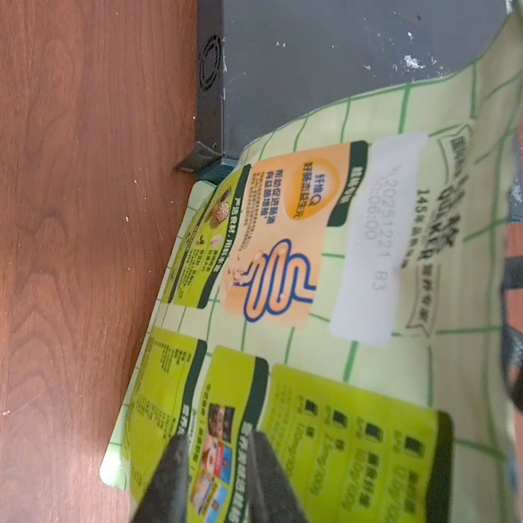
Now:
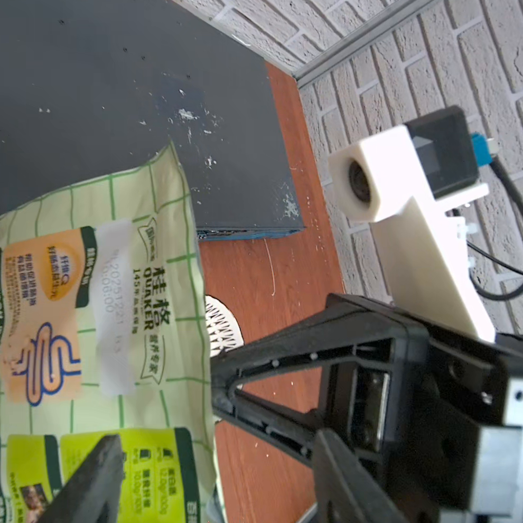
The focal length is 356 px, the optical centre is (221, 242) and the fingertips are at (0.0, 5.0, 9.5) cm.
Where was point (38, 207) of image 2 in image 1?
[302, 124]
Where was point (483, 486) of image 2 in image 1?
out of view
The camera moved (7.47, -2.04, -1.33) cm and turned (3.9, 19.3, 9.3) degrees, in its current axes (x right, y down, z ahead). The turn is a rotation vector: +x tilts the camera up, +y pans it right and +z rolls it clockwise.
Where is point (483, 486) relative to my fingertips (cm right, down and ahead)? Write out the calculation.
Same point in image 1: out of view, so can't triangulate
Depth by eye ≈ 11.3 cm
Right of the camera ≈ 8.4 cm
Down from the camera ≈ 7.3 cm
From the fingertips = (right, down, depth) − fingertips = (8.4, 7.3, 11.3) − (0.0, 5.0, 9.5) = (8.4, 2.3, 1.8) cm
Between the fingers? no
